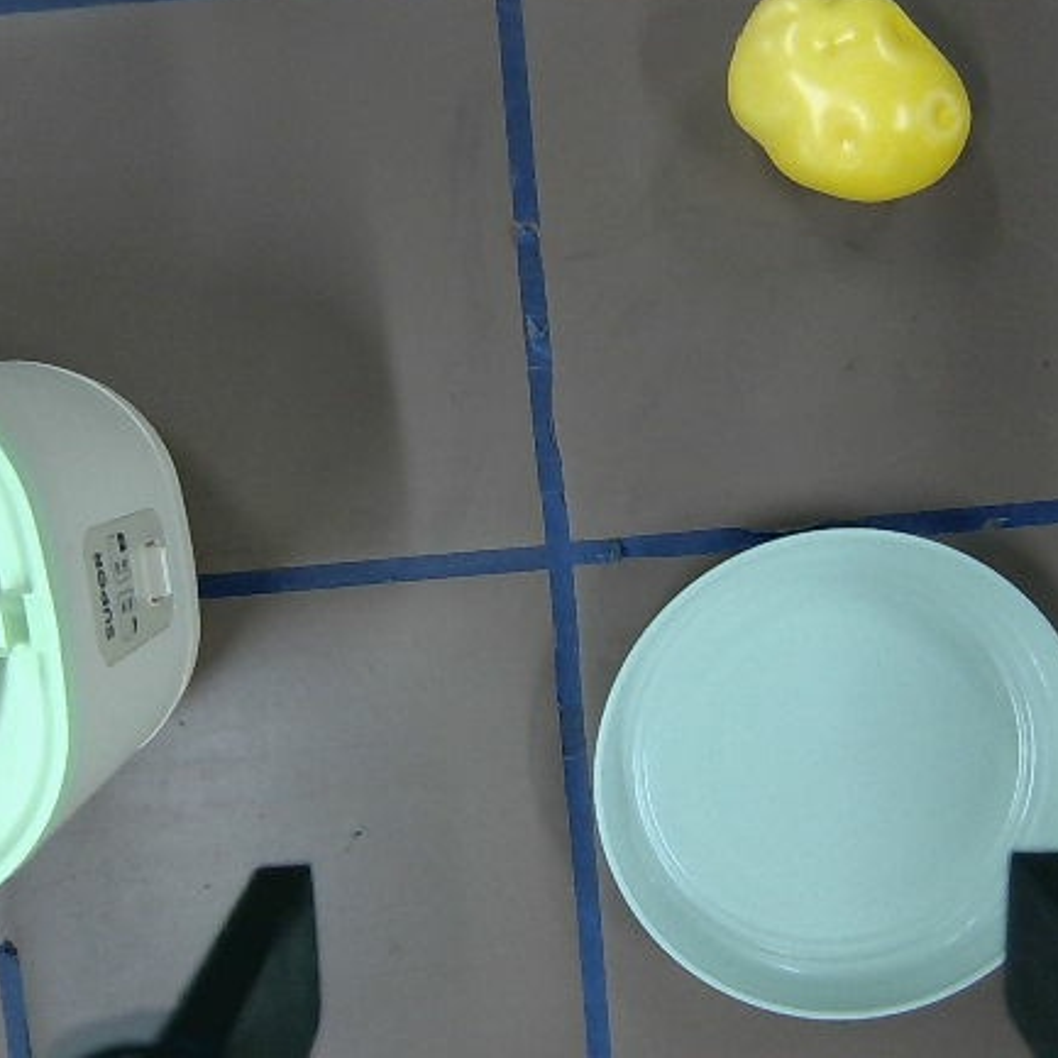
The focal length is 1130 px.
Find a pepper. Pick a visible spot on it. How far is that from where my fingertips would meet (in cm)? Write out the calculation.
Where the fingertips would meet: pixel (655, 888), depth ~ 16.0 cm
Pepper: pixel (844, 91), depth ~ 40.7 cm
Forward = object depth - fingertip depth = 40.7 - 16.0 = 24.7 cm
Right of the fingertips ~ 8.5 cm
Down from the fingertips ~ -19.4 cm
Straight-line distance = sqrt(forward**2 + right**2 + down**2) = sqrt(24.7**2 + 8.5**2 + (-19.4)**2) = 32.5 cm
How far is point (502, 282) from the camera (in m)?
0.458
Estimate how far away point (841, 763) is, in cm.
47.0
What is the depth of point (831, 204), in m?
0.456
